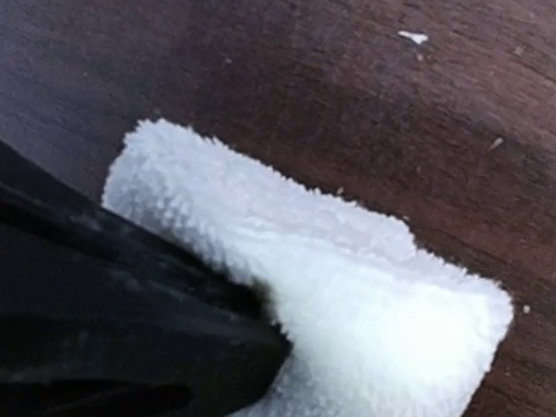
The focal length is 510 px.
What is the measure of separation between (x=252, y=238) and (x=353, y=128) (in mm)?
45

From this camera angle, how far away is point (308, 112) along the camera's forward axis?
10.6 cm

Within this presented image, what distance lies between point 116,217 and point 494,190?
0.072 m

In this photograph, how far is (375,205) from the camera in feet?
0.337

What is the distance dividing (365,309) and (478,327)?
0.59 inches

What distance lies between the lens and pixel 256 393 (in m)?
0.071

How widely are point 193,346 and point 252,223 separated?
0.80 inches

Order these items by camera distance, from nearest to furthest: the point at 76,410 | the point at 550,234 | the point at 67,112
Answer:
the point at 76,410 → the point at 550,234 → the point at 67,112

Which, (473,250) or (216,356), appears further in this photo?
(473,250)

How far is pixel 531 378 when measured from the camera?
0.308 feet

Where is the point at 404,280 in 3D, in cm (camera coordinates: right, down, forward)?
(1.6, 0.9, 6.3)

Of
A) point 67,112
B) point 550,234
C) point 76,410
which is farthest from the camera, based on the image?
point 67,112

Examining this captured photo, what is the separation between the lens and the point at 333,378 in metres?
0.067

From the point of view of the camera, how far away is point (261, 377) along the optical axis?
69 mm

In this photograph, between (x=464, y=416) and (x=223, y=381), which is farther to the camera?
(x=464, y=416)

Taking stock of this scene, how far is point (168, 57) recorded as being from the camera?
11.5 cm

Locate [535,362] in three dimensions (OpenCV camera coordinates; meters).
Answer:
(0.054, 0.032, 0.094)

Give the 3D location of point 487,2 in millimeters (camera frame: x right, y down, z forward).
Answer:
(44, -43, 95)

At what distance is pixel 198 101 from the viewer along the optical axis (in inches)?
4.43

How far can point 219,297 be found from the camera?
6.7cm

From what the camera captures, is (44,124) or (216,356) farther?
(44,124)

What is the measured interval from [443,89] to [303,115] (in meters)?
0.030
